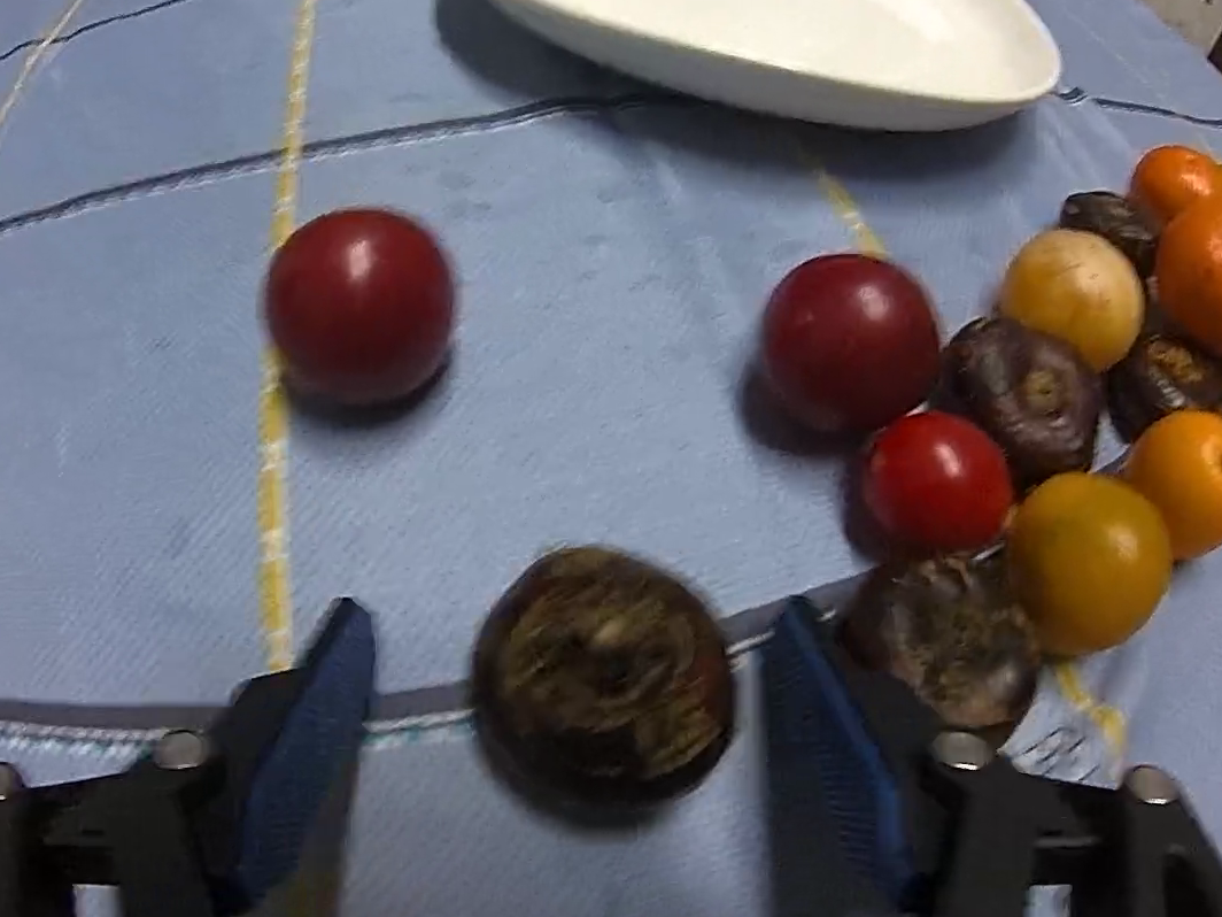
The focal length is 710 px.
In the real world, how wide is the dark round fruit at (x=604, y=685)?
approximately 3.9cm
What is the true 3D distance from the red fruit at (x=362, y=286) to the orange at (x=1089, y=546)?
approximately 14.3cm
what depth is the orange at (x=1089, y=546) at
approximately 10.4cm
